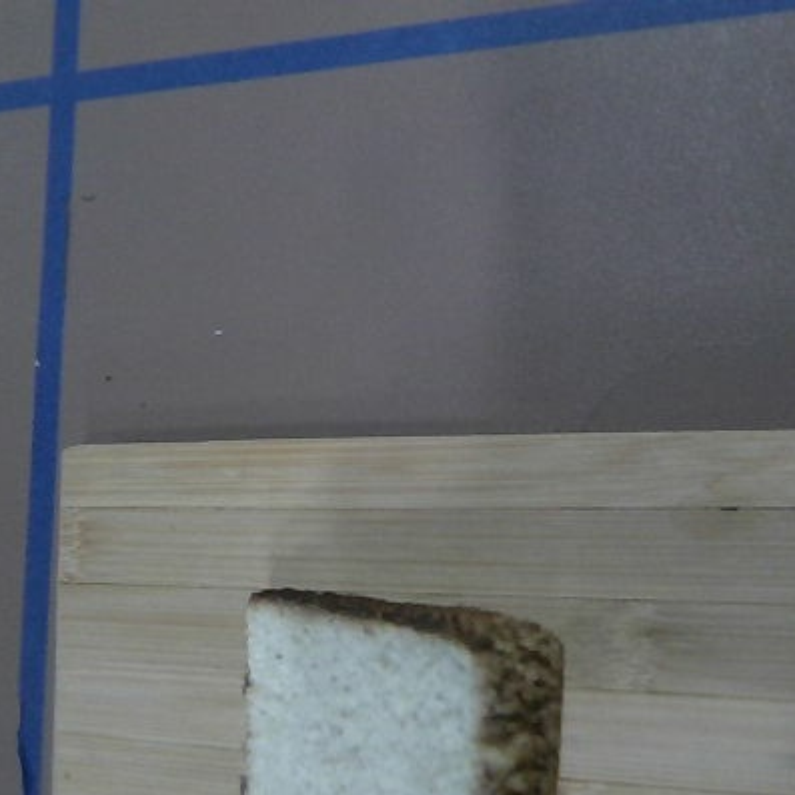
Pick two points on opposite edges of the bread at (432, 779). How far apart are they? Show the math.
Actual size ≈ 5.6 cm
Opposite edges: (244, 774), (557, 783)
Size in pixels = √((557 − 244)² + (783 − 774)²) = 313 px
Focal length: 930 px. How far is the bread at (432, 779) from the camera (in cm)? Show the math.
Depth = focal length × actual size / size in pixels = 930 × 5.6 / 313 = 16.6 cm
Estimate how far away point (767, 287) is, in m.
0.246
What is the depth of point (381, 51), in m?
0.282
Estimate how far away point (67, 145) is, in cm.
31.4
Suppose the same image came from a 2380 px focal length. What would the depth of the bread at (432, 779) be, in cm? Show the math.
Depth = focal length × actual size / size in pixels = 2380 × 5.6 / 313 = 42.6 cm
